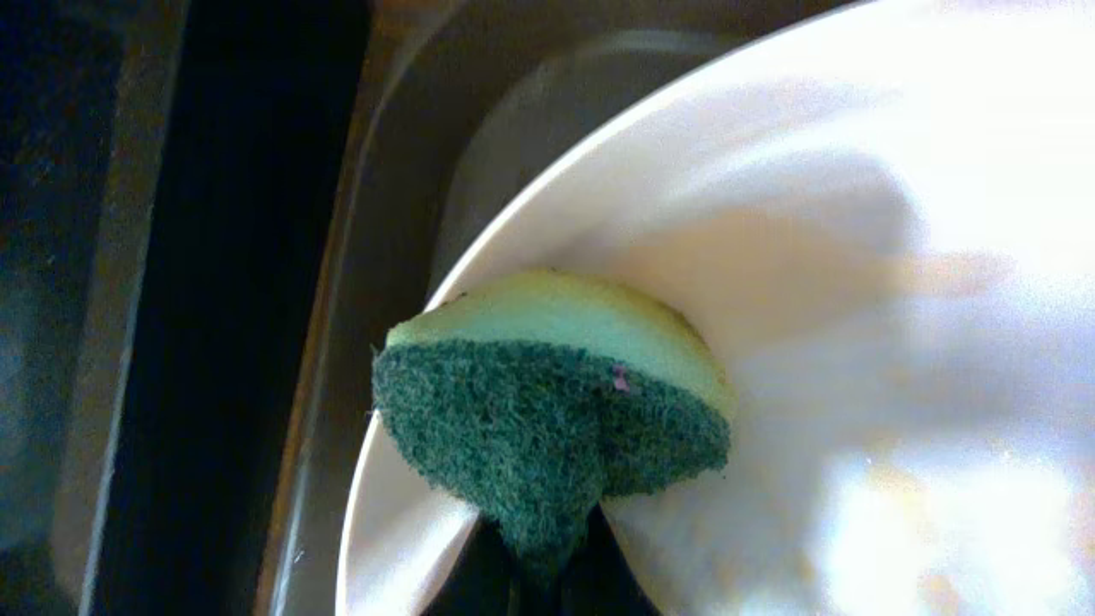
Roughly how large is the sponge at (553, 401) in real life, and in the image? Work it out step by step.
Real size ≈ 4.9 cm
Endpoints: (427, 482), (682, 319)
Apparent size = √((682 − 427)² + (482 − 319)²) = 303 px
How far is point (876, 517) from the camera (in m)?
0.08
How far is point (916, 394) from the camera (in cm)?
8.2
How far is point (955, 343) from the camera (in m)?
0.08
